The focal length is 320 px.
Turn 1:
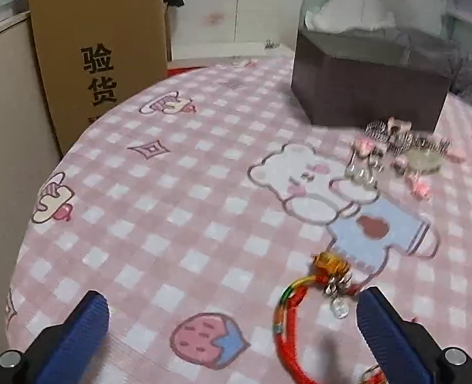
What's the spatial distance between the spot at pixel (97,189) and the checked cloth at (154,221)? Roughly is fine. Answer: Around 5cm, point to point.
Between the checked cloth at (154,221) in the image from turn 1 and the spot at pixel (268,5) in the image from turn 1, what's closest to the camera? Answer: It's the checked cloth at (154,221) in the image from turn 1.
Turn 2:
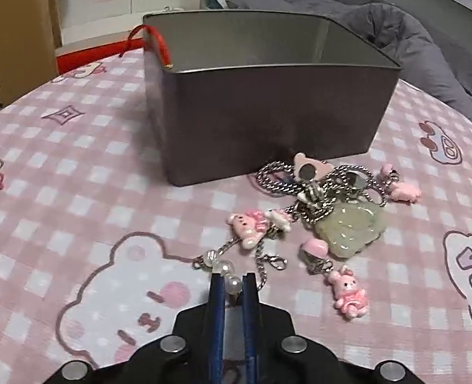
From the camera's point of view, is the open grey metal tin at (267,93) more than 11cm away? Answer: Yes
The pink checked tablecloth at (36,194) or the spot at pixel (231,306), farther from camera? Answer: The pink checked tablecloth at (36,194) is deeper.
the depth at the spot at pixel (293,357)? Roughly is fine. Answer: It's about 7cm away.
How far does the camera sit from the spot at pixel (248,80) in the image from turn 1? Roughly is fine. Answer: About 35cm from the camera.
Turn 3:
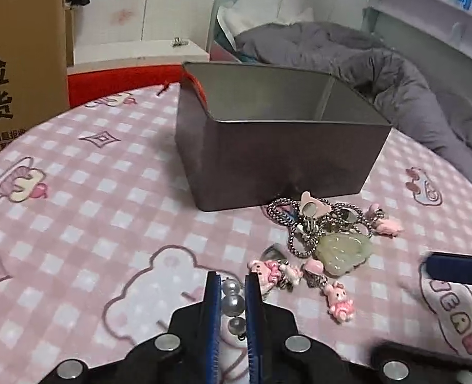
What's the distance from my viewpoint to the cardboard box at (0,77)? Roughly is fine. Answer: Around 71cm.
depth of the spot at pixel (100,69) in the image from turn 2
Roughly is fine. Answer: It's roughly 26cm from the lens.
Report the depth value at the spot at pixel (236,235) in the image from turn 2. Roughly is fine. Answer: Roughly 15cm.
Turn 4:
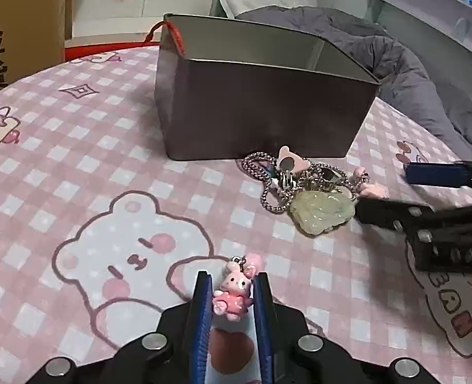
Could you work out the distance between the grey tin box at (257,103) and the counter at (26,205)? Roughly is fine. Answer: My estimate is 14cm.
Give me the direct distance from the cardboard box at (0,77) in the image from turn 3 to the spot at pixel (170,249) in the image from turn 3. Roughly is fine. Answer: Around 92cm, point to point.
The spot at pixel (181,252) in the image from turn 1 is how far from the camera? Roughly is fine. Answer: The depth is 16cm.
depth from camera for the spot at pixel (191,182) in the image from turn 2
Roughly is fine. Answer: 17cm.
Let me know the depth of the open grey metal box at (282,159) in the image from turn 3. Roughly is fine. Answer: Depth: 20cm.
